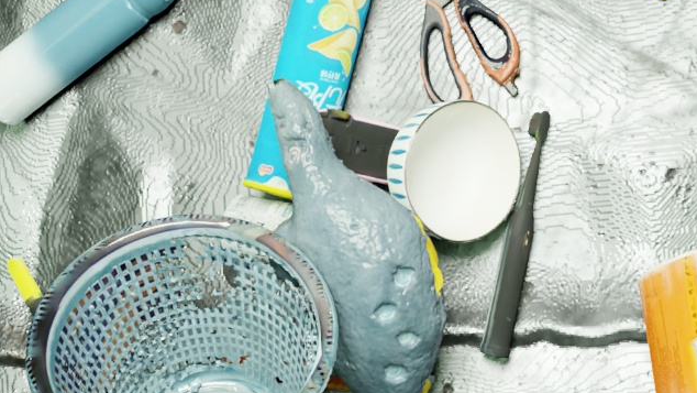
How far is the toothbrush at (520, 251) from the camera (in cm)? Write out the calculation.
Opposite edges: (546, 112), (493, 360)
Real size across the line of sight ≈ 21.6 cm
Apparent size = sqrt((546 - 493)^2 + (360 - 112)^2) = 254 px
Focal length ≈ 1010 px
Depth = focal length * real size / apparent size = 1010 * 21.6 / 254 = 85.9 cm
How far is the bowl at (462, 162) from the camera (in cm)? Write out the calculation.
Opposite edges: (458, 99), (459, 242)
Real size across the line of sight ≈ 12.0 cm
Apparent size = sqrt((459 - 458)^2 + (242 - 99)^2) = 143 px
Depth = focal length * real size / apparent size = 1010 * 12.0 / 143 = 84.8 cm
